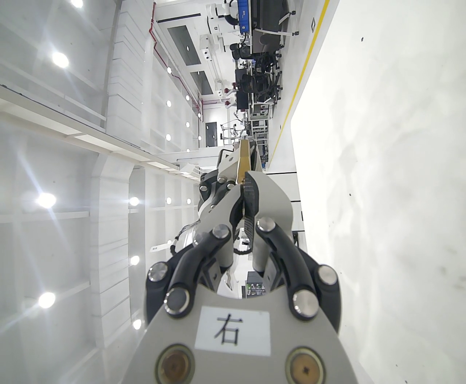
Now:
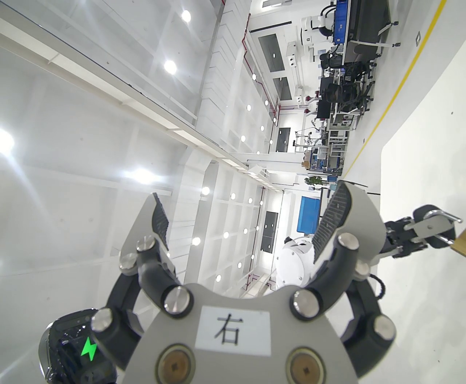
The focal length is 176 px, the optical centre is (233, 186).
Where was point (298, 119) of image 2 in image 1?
[222, 112]
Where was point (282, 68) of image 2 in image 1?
[198, 62]
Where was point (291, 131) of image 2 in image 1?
[217, 125]
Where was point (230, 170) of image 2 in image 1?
[159, 173]
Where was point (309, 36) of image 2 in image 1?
[217, 25]
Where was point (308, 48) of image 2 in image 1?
[218, 38]
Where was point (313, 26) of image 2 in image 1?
[218, 14]
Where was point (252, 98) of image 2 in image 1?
[171, 92]
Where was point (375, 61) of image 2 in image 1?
[280, 52]
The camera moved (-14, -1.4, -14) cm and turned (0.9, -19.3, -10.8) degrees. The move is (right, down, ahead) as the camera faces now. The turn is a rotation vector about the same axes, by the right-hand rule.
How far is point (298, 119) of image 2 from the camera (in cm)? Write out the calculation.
Match in image 1: (222, 112)
Lens distortion: small
Corrected for the turn = (222, 112) rotated by (-0.9, 19.3, 10.8) degrees = (297, 117)
Shift in y = 117 - 119 = -2 px, too small to triangulate
Depth by eye ~ 630.3 cm
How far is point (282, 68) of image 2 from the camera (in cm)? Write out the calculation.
Match in image 1: (198, 62)
Lens distortion: too large to triangulate
Depth by eye ~ 630.8 cm
